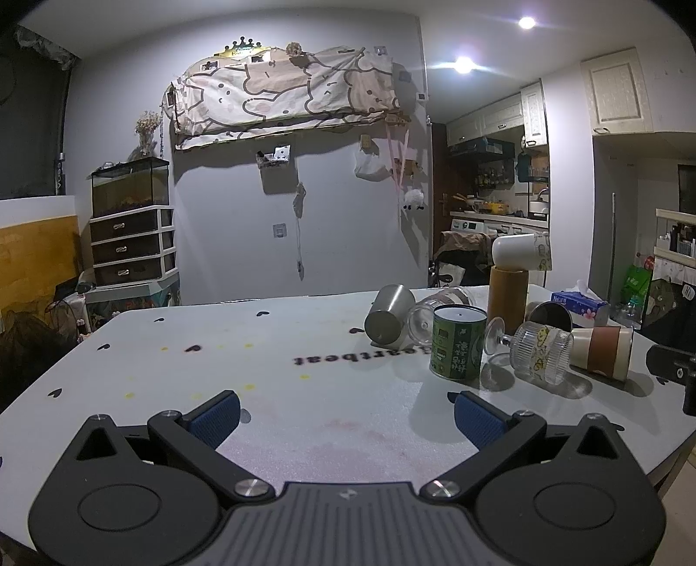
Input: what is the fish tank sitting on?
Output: a set of drawers
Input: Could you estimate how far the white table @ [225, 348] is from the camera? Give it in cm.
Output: roughly 49.4 centimeters
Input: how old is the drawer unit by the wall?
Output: can't tell from the photo
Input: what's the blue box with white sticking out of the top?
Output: a tissue box
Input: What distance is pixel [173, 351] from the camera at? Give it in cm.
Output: roughly 48.1 centimeters
